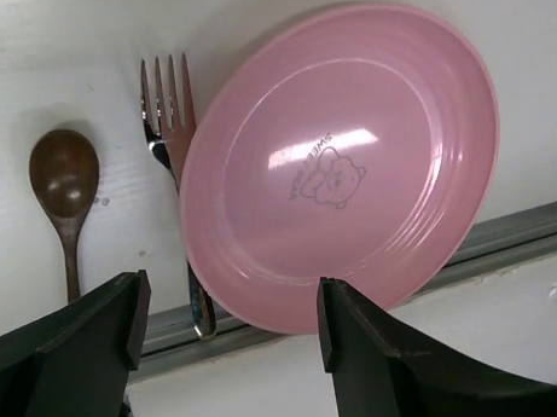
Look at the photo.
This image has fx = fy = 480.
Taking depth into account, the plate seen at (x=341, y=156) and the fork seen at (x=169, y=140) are 10.3 cm apart.
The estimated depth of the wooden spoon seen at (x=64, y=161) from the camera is 22.2 cm.
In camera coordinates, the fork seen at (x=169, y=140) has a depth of 24.8 cm.
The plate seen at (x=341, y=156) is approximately 19.7 cm in width.
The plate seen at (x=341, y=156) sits 28.5 cm from the camera.
